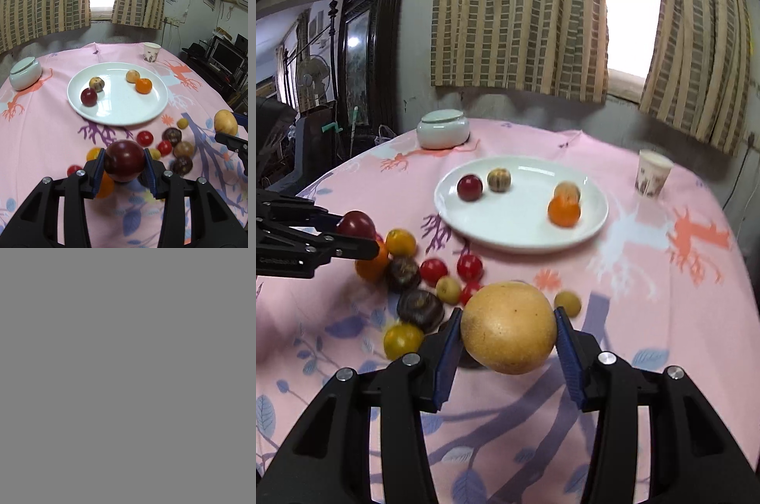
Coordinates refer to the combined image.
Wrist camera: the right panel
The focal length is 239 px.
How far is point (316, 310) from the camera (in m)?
0.20
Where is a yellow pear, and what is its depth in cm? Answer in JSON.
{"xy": [508, 328], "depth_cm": 9.3}
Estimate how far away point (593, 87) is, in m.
0.77
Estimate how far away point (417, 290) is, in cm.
21.8
